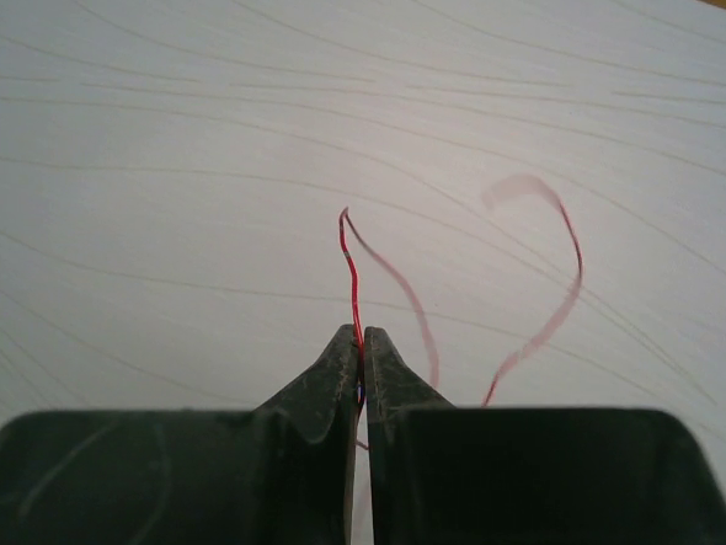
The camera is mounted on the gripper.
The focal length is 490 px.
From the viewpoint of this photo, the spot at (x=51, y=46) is 21 inches away.
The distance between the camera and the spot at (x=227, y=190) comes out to 19 inches.
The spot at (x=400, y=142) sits 18 inches from the camera.
